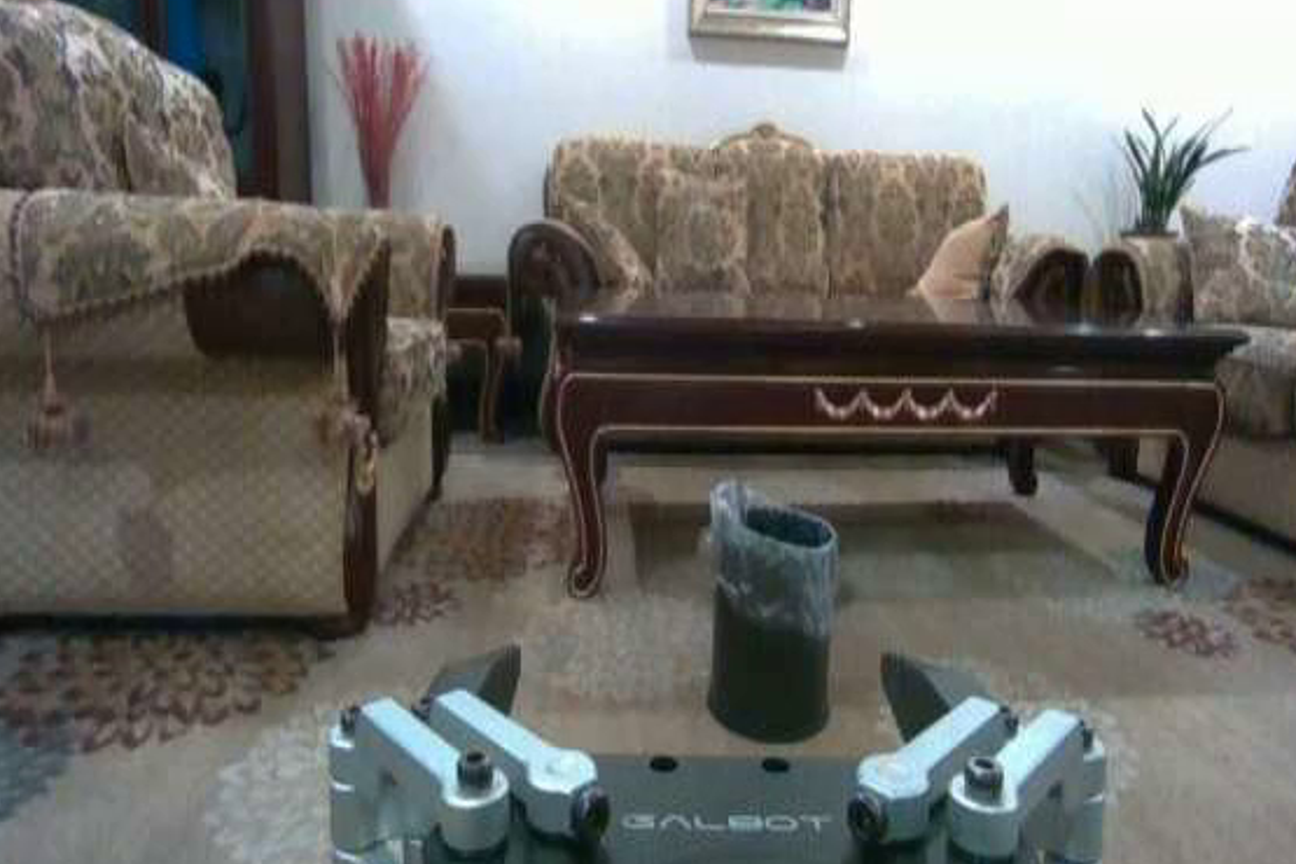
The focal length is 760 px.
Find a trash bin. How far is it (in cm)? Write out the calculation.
Location: (771, 612)
Edge pixels: (714, 612), (835, 613)
Apparent size = √((835 − 714)² + (613 − 612)²) = 121 px
Actual size ≈ 20.8 cm
Depth = focal length × actual size ÷ apparent size = 760 × 20.8 ÷ 121 = 130.6 cm
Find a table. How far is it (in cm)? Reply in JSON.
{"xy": [888, 377], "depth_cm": 178.4}
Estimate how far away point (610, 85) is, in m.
3.600
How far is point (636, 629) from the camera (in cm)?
164.4
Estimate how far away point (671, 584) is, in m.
1.859
